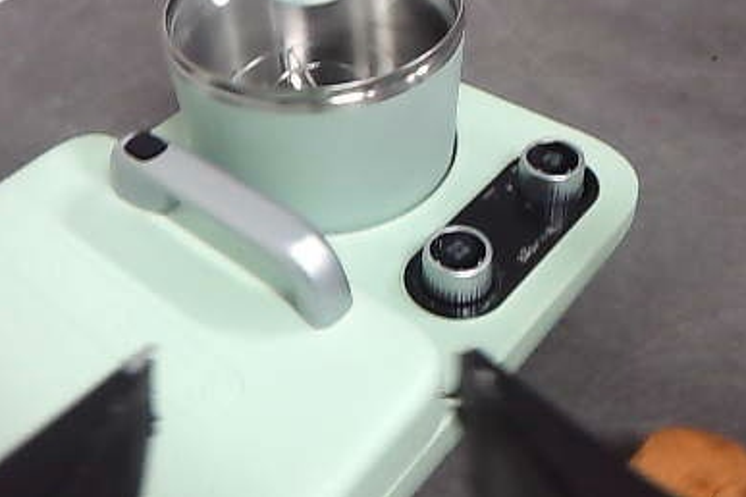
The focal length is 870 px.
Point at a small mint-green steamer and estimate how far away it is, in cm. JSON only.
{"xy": [322, 122], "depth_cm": 40.7}
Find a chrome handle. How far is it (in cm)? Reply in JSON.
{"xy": [232, 224], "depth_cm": 37.6}
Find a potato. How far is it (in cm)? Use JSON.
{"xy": [696, 470], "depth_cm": 37.6}
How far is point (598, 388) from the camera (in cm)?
44.4
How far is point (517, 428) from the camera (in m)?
0.096
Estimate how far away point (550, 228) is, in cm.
44.7
